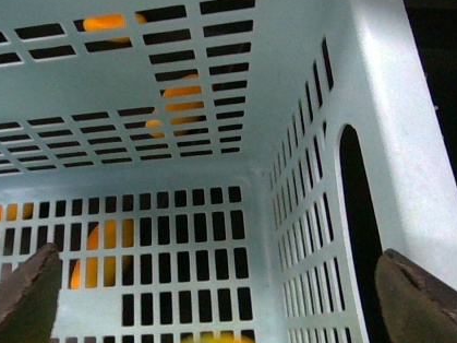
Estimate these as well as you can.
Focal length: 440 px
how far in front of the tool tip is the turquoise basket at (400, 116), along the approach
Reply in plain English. Depth-wise, along the approach, the turquoise basket at (400, 116) lies in front of the fingers by 5 cm.
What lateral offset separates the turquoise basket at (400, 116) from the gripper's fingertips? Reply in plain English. Taken left-right from the claw, the turquoise basket at (400, 116) is located 6 cm right.
